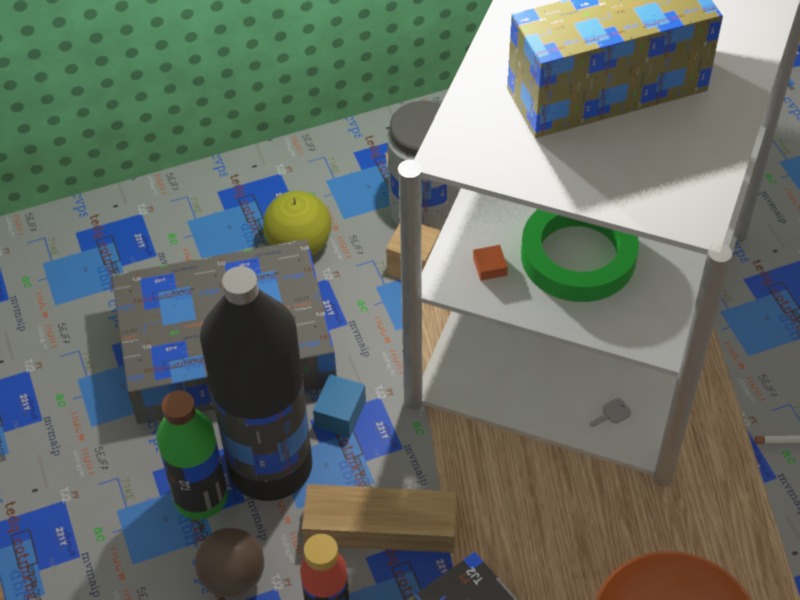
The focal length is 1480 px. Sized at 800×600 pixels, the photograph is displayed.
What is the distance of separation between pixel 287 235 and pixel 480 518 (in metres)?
0.389

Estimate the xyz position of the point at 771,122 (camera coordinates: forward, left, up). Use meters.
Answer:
(1.538, -0.387, 0.185)

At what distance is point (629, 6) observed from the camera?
4.141 ft

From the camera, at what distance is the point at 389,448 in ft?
5.044

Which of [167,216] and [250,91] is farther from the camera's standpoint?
[250,91]

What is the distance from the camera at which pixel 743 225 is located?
5.483 ft

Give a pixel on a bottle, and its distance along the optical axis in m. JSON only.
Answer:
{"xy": [191, 458], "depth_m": 1.397}

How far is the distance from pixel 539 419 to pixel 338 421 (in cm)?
21.1

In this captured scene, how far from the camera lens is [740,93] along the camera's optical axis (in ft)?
4.344

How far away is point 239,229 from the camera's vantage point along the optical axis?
67.65 inches

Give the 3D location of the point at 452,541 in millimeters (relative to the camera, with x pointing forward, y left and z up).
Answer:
(1444, -51, -236)

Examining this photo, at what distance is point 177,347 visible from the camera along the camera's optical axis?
1.541 metres

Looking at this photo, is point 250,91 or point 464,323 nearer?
point 464,323

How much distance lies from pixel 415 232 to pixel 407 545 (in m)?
0.328

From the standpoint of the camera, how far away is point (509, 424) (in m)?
1.543

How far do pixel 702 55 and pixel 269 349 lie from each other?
45.9 centimetres

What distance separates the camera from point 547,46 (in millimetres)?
1234

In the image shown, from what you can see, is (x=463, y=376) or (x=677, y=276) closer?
(x=677, y=276)
